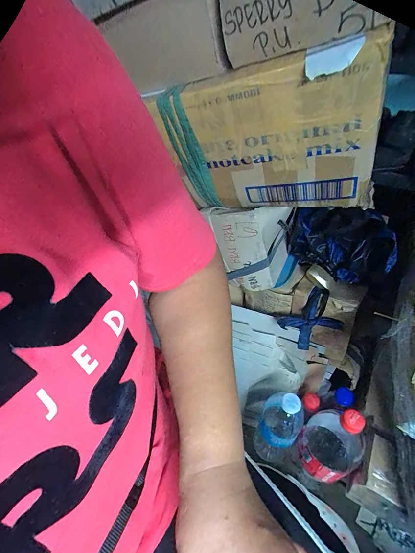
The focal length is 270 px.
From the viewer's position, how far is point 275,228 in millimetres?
474

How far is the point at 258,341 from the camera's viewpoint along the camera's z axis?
0.564m

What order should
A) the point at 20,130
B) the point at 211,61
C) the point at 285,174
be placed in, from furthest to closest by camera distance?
1. the point at 285,174
2. the point at 211,61
3. the point at 20,130

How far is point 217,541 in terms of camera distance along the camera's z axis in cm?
16.4

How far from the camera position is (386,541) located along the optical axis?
523 mm

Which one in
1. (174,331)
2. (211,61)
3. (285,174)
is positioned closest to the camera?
(174,331)

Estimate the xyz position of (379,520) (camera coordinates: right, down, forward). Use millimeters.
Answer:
(341, 483, 542)

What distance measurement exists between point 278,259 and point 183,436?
385mm

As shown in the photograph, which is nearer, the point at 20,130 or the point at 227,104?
the point at 20,130

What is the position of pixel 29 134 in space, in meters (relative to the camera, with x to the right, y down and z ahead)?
(-0.084, -0.067, 0.129)

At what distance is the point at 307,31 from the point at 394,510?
0.666 m

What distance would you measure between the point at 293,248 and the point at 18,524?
0.539 m

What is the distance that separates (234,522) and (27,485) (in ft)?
0.413

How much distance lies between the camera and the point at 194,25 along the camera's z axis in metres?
0.330

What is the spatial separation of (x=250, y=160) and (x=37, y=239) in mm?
338

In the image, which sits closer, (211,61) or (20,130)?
(20,130)

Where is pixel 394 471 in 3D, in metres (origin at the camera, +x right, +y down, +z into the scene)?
(0.293, 0.307, 0.430)

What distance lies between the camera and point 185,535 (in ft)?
0.568

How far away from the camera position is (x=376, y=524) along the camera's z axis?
54.1 centimetres

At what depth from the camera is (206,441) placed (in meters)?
0.199

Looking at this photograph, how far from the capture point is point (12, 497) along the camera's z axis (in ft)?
0.360

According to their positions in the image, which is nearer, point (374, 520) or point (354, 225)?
point (354, 225)

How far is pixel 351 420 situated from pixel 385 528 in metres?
0.335
